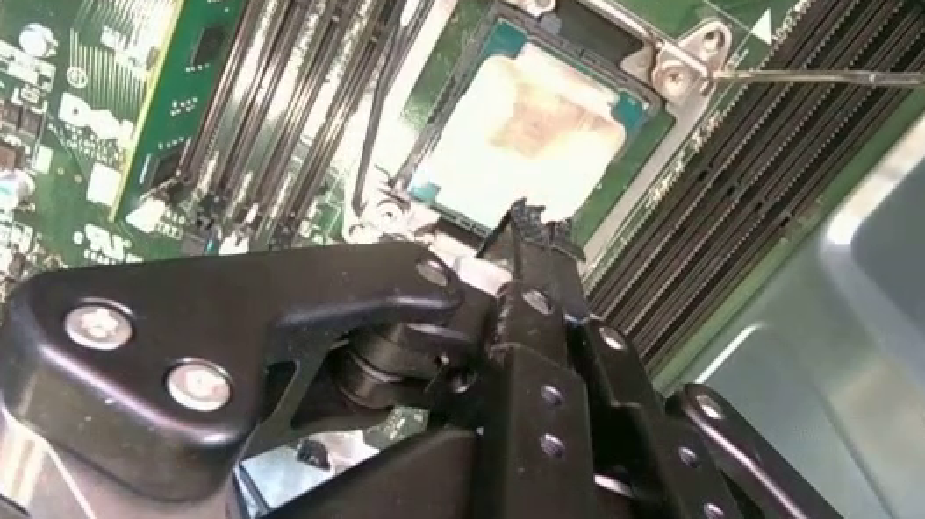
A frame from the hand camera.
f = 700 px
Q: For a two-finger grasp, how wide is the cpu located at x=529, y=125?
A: about 4.3 centimetres
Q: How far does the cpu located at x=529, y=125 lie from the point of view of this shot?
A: about 17.9 centimetres
